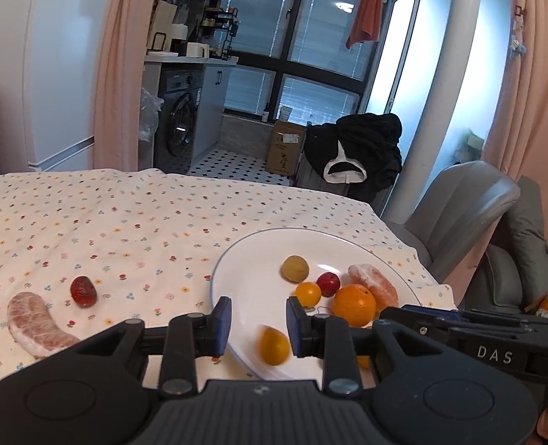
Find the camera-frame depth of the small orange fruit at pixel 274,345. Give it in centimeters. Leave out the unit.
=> 20.0
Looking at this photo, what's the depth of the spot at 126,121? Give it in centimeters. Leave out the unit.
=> 104.3
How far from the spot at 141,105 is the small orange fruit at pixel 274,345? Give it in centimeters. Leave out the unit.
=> 136.6
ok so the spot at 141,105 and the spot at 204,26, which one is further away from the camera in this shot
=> spot at 204,26
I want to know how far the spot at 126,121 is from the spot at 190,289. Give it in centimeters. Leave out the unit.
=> 108.1
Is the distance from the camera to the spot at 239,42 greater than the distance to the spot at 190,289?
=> Yep.
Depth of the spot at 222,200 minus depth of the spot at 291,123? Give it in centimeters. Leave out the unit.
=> -205.8
